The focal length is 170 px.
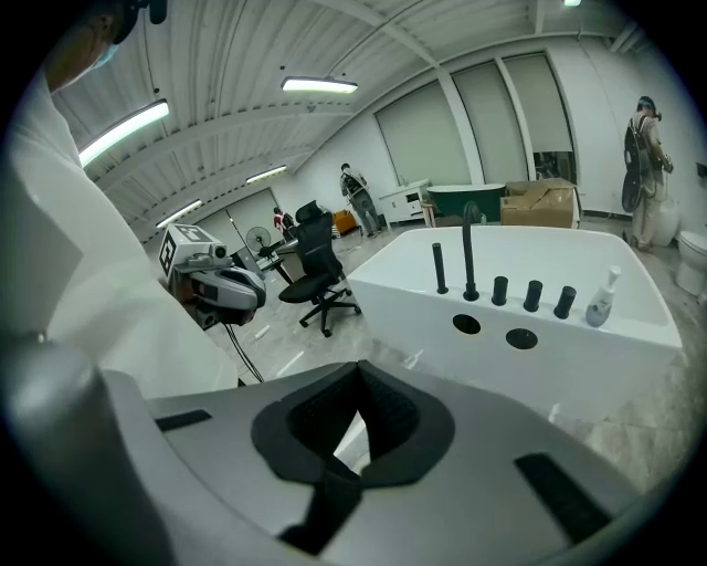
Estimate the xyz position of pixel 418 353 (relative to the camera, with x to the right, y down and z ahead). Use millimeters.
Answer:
(363, 426, 924)

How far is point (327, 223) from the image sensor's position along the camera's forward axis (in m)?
1.561

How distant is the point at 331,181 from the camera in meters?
4.514

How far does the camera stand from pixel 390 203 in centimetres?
332.2

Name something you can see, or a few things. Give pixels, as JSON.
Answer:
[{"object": "tub", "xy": [552, 320]}]

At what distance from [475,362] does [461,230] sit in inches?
31.40

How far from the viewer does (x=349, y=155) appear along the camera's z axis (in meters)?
3.593

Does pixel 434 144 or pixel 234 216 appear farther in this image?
pixel 234 216

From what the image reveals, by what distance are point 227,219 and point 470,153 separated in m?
6.700

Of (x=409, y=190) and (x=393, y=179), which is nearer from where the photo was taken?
(x=409, y=190)

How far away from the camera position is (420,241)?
1.060 meters

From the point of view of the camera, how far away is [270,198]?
519.4 centimetres

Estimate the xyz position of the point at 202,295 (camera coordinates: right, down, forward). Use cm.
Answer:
(-19.3, 1.7, 16.3)

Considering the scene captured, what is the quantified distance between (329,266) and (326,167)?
432.7 centimetres

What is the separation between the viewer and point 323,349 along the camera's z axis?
1.366 metres

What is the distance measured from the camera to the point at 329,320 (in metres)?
1.689

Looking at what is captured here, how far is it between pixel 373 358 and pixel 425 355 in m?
0.379

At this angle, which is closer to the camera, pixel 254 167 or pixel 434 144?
pixel 434 144
